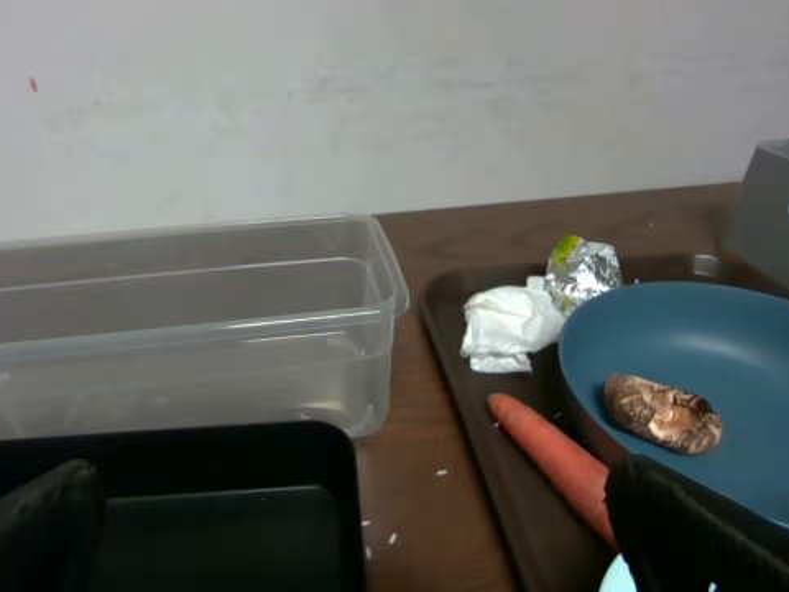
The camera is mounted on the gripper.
> What is the separation between the fingertips and the carrot?
Approximately 21.6 centimeters.
> How far does the white tissue at 515,321 sit to either side of the jaws?
11.7 centimeters to the right, more or less.
